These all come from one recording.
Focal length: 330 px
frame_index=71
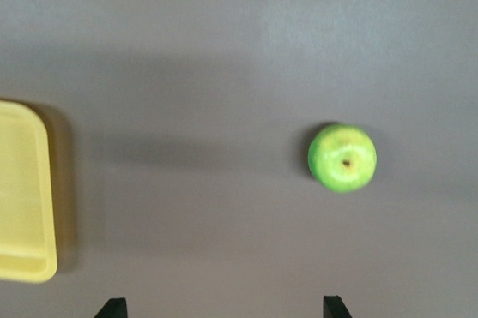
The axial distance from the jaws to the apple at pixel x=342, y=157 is 220 millimeters.
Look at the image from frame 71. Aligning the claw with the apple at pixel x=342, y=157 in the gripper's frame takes 120 millimeters to the right and 63 millimeters up.
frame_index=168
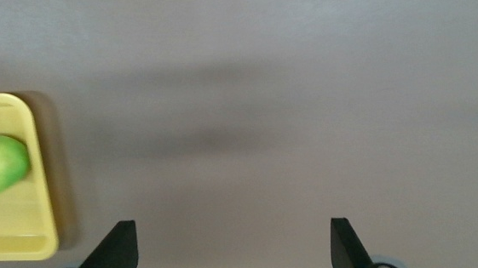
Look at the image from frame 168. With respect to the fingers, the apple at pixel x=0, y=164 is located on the left.
